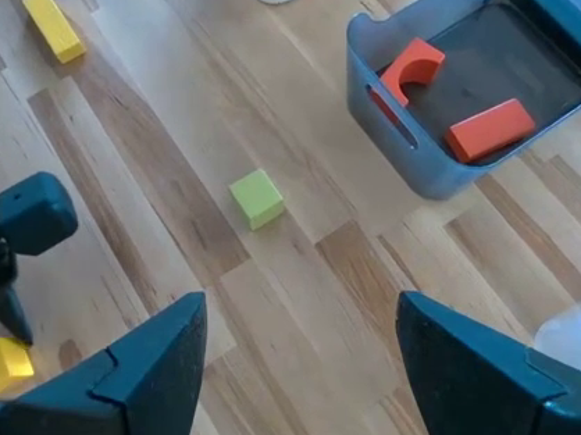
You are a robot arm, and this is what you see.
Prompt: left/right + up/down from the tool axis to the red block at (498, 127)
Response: 16.9 cm to the right, 1.1 cm up

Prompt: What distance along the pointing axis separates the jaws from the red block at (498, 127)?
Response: 25.6 cm

